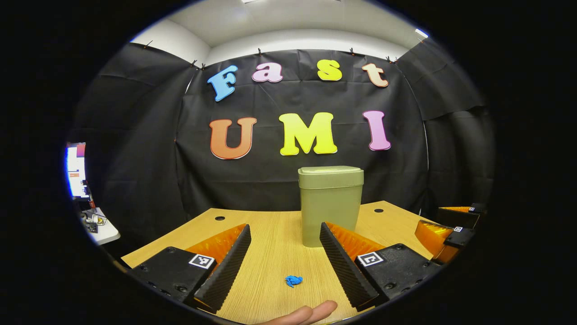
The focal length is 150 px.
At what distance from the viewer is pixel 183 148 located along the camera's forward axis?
28.41 inches

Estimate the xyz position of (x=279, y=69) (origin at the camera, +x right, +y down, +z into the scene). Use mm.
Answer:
(-46, -768, 795)

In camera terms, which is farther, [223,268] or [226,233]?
[226,233]

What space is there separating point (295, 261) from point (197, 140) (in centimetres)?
86.9

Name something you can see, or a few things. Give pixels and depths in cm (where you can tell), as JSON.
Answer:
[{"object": "green bin", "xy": [330, 205], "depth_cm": 35.7}, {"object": "wooden desktop", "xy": [270, 234], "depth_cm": 48.4}, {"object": "blue crumpled paper", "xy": [293, 280]}]

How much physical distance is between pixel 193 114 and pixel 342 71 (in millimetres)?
1104

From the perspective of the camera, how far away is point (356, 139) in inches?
32.12

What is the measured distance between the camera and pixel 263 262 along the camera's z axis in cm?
31.0

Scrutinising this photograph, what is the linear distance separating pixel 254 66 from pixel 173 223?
131.9 centimetres

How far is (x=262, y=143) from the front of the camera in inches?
31.79

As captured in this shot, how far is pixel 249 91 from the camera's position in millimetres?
797

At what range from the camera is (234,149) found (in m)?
0.792

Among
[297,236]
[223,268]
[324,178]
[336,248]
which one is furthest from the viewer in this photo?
[297,236]

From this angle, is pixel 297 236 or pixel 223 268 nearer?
pixel 223 268

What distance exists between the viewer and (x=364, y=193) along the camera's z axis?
793 mm

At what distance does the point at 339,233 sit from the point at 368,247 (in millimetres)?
38

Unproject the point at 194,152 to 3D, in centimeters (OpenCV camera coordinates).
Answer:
(-55.6, -9.7, 74.3)

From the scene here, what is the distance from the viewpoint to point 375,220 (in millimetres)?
489
